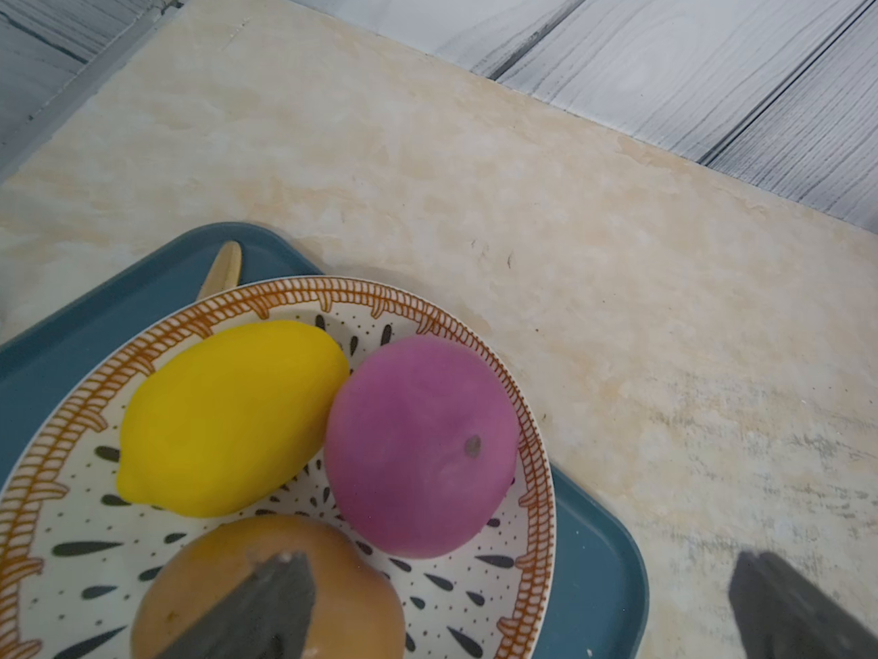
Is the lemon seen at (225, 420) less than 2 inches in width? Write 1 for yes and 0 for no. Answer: 0
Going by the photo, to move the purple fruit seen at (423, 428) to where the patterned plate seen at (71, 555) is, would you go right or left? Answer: Left.
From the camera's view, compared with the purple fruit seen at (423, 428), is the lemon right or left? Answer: Left.
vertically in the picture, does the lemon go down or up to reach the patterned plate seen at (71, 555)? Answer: Down.
